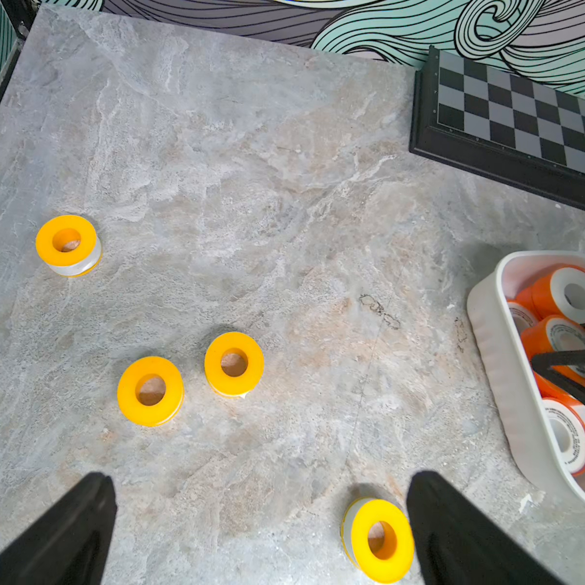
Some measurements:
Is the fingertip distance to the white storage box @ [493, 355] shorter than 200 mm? No
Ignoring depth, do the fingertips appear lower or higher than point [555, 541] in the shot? Higher
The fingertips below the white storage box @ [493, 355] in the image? Yes
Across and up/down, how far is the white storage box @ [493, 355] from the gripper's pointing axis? Right: 261 mm; down: 133 mm
